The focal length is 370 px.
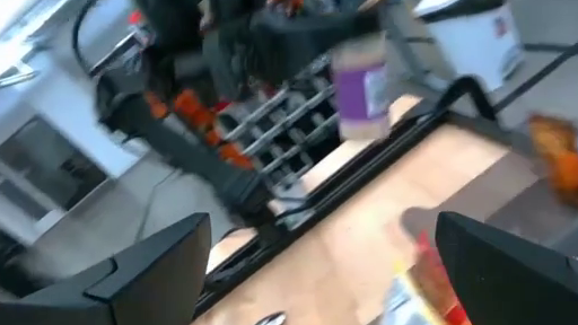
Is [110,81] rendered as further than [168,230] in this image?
Yes

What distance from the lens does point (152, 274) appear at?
2.78 inches

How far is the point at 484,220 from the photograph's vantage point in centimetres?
44.2

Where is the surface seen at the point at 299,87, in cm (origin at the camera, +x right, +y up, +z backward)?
(6.6, 46.5, -226.2)

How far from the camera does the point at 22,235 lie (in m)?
4.807

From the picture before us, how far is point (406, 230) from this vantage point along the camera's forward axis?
0.406 metres

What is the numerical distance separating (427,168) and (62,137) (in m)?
5.245

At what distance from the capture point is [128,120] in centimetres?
59.8

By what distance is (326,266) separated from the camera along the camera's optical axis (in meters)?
0.561

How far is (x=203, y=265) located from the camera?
0.328ft

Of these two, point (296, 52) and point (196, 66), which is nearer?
point (296, 52)

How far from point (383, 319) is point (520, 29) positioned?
8.788 feet

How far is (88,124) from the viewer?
189.35 inches

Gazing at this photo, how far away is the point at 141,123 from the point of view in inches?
23.83

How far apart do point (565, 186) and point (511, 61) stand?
1977 millimetres

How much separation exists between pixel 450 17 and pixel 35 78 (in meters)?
4.791

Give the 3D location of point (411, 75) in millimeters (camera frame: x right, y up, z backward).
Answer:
(920, 657, -2737)

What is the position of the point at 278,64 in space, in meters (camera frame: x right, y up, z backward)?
(-0.009, 0.082, -0.306)

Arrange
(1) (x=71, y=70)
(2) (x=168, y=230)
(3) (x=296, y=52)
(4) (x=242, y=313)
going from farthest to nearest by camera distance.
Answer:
1. (1) (x=71, y=70)
2. (4) (x=242, y=313)
3. (3) (x=296, y=52)
4. (2) (x=168, y=230)

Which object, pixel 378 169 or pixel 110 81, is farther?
pixel 378 169

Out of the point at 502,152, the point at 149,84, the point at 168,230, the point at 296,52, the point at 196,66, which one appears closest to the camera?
the point at 168,230

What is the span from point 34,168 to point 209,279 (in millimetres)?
5167

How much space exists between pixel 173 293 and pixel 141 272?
0.015 m
